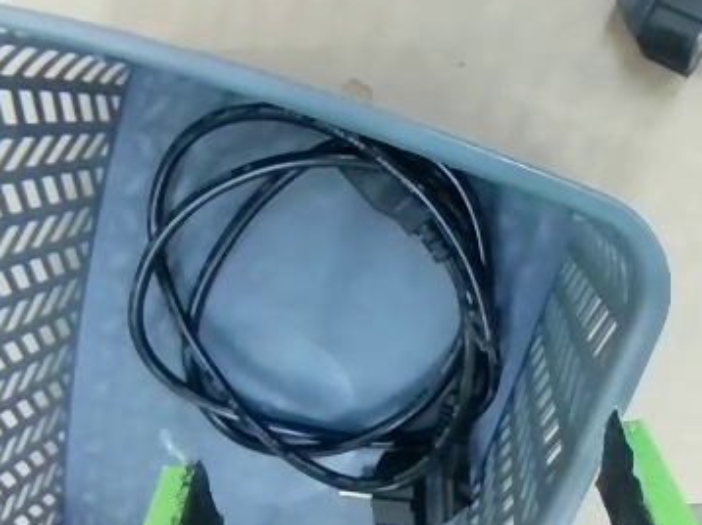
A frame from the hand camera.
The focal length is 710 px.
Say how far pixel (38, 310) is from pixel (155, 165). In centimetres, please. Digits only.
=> 8.3
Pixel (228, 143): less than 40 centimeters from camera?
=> Yes
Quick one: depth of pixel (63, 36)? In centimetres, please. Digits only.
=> 16.9
